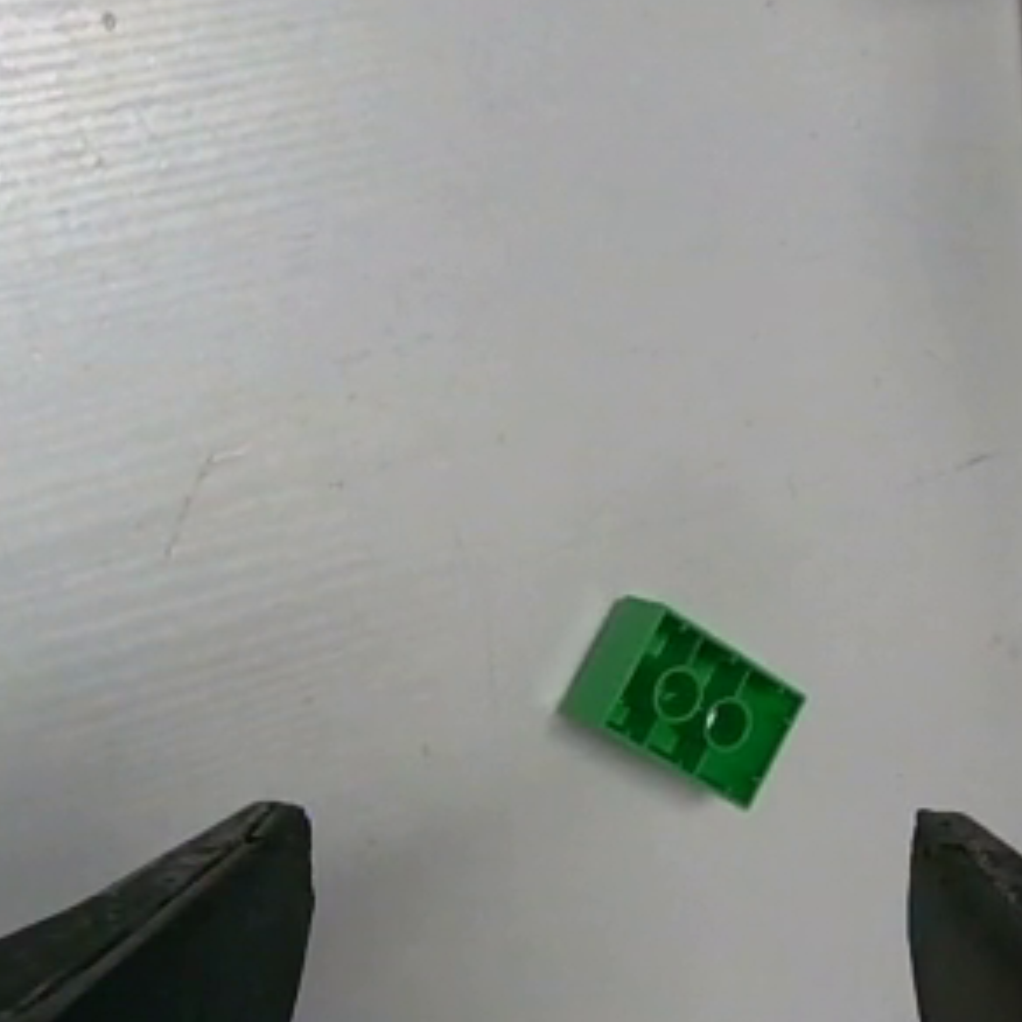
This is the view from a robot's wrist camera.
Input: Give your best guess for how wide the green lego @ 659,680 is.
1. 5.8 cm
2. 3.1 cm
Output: 2. 3.1 cm
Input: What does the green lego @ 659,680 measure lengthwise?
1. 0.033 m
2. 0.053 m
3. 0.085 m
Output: 2. 0.053 m
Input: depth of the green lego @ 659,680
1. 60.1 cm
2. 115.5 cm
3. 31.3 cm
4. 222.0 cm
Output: 3. 31.3 cm
